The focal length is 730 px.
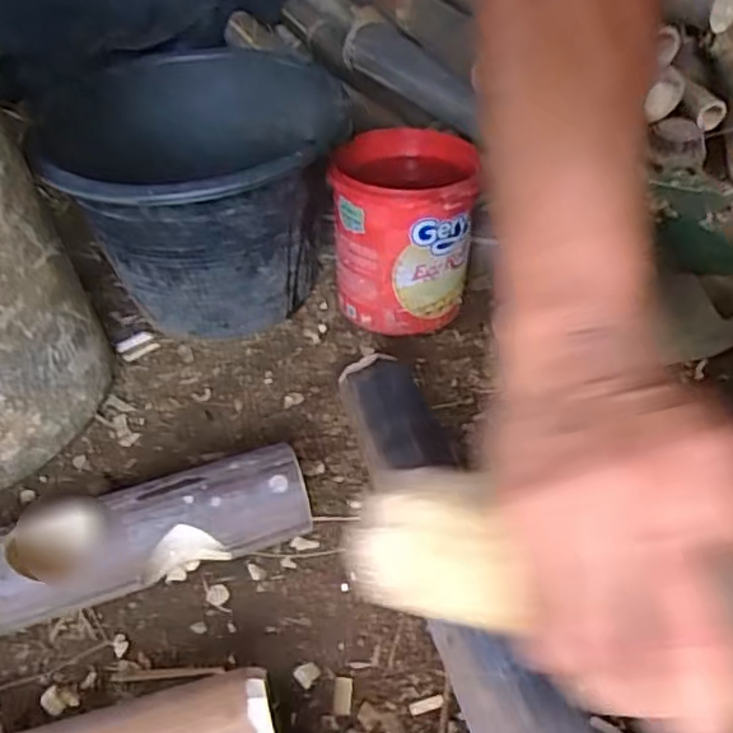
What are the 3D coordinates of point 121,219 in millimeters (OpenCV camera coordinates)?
(-202, -121, 599)

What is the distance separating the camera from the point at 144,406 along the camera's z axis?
0.666 metres

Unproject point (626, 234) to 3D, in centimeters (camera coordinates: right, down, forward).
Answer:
(9.5, -4.8, 26.6)

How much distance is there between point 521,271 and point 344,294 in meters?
0.465

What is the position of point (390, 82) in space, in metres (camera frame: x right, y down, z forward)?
(0.031, -0.374, 0.957)

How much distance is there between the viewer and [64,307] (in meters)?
0.594

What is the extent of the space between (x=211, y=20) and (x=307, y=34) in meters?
0.167

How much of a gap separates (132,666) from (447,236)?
0.428 m

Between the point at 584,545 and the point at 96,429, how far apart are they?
1.704 feet

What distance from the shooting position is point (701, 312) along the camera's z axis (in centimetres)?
68.7

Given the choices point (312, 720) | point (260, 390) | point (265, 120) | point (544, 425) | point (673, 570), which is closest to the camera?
point (673, 570)

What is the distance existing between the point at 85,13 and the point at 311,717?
1051 mm

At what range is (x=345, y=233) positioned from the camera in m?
0.676

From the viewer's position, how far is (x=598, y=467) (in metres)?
0.224

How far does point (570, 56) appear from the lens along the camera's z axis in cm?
27.3

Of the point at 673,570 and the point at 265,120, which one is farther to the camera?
the point at 265,120

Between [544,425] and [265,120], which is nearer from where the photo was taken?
[544,425]

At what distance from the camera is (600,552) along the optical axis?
215 mm

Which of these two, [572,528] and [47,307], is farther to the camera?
[47,307]

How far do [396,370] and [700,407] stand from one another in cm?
35.0

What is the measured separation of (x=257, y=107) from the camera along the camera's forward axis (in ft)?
2.459

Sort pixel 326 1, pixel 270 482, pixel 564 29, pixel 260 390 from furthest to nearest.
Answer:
pixel 326 1 → pixel 260 390 → pixel 270 482 → pixel 564 29

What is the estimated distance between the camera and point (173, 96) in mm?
741
